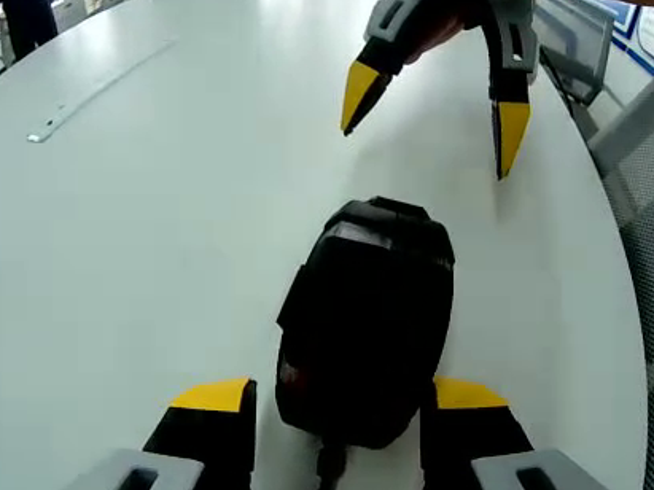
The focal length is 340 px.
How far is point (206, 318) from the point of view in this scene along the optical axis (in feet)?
0.550

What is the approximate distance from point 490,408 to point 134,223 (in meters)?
0.225

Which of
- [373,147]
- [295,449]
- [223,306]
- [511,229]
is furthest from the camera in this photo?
[373,147]

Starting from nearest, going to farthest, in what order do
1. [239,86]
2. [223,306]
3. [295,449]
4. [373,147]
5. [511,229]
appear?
[295,449] < [223,306] < [511,229] < [373,147] < [239,86]

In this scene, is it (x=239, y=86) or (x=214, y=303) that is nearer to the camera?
(x=214, y=303)

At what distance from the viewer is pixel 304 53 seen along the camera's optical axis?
379 millimetres

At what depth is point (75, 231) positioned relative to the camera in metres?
0.197

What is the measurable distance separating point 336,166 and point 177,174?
0.121m

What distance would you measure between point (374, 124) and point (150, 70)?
31.3 centimetres

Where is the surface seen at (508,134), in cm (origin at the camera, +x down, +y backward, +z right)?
(-7.2, -18.9, 11.9)

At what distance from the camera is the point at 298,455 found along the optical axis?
5.04 inches

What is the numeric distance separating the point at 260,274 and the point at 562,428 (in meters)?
0.191

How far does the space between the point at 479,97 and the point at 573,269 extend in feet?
0.760

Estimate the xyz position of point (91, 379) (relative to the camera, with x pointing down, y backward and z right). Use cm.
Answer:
(7.4, -13.9, -12.8)

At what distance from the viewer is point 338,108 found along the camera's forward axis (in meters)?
0.291

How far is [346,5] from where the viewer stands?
0.558 meters

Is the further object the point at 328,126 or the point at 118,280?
the point at 328,126

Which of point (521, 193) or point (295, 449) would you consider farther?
point (521, 193)

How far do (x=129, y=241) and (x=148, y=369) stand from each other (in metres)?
0.090

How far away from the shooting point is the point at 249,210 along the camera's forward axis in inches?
8.43

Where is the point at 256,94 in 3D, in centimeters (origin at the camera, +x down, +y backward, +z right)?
(-14.9, -30.8, -7.2)

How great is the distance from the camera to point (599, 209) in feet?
0.746

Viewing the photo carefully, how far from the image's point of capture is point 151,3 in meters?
0.669
